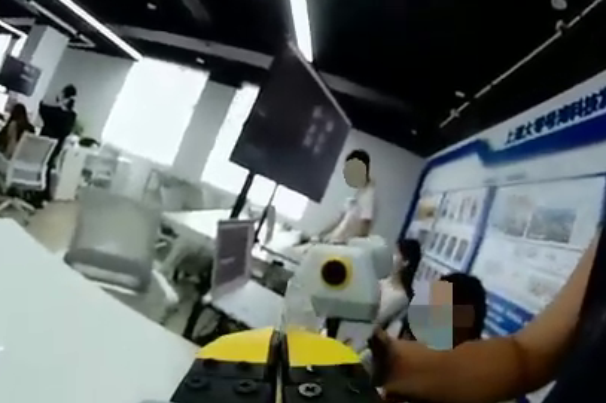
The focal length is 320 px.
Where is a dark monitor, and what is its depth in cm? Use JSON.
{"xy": [295, 128], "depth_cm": 91.4}
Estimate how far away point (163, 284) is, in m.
1.371
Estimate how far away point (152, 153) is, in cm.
495.5
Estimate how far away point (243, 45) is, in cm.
396.7
